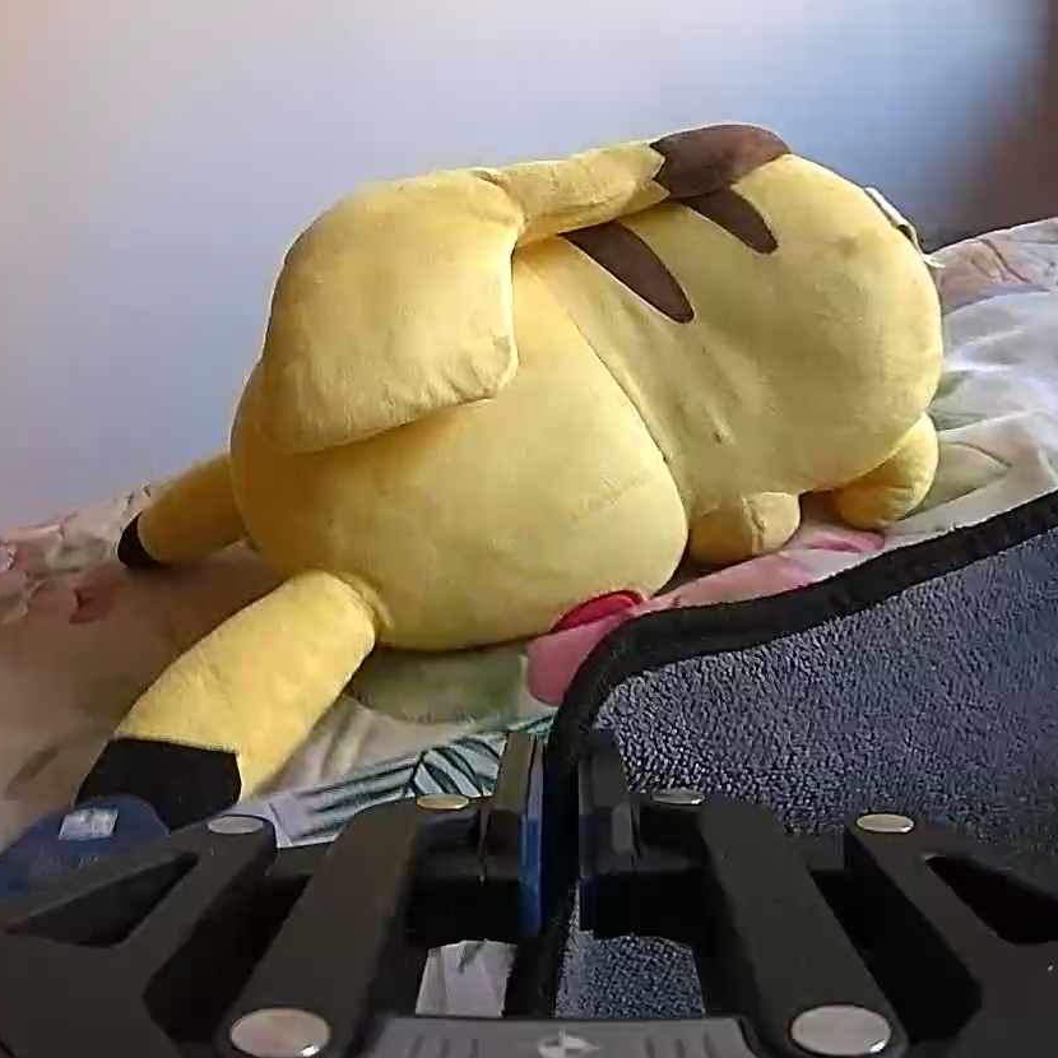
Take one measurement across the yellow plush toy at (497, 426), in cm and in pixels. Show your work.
Real size ≈ 22.1 cm
Edges: (395, 180), (573, 607)
Apparent size = √((573 - 395)² + (607 - 180)²) = 463 px
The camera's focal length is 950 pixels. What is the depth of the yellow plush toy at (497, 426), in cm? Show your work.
Distance = focal length × real size / apparent size = 950 × 22.1 / 463 = 45.3 cm
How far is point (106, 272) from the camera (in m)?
1.298
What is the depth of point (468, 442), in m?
0.413
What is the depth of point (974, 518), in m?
0.487
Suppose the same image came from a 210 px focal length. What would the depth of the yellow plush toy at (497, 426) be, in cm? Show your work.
Distance = focal length × real size / apparent size = 210 × 22.1 / 463 = 10.0 cm
